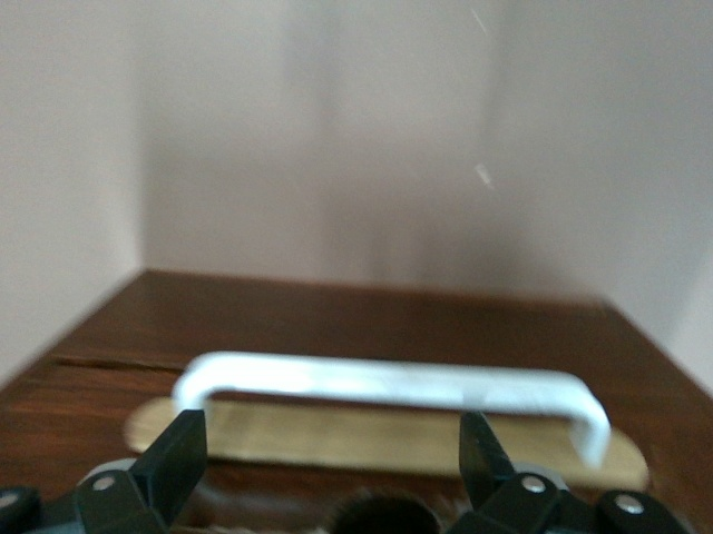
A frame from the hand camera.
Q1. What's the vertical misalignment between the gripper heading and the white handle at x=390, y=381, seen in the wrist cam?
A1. 22 mm up

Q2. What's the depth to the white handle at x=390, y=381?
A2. 159 mm

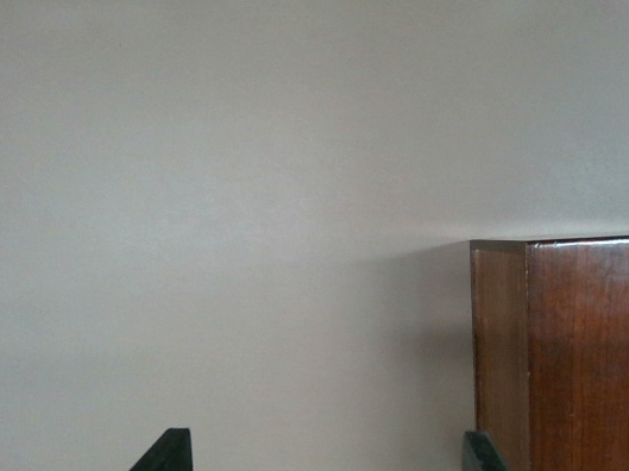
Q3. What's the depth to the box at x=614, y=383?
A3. 394 mm

